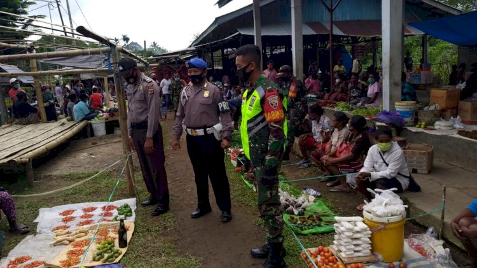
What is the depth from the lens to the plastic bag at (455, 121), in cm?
629.3
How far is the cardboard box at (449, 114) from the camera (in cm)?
686.3
